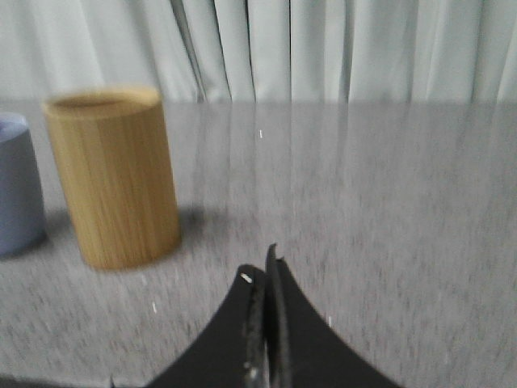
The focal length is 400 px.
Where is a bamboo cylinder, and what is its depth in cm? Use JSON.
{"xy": [108, 135], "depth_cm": 25.9}
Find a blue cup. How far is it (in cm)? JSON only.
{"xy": [22, 216], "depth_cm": 32.6}
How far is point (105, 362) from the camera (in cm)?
23.4
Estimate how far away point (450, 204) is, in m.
0.39
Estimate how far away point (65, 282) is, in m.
0.30
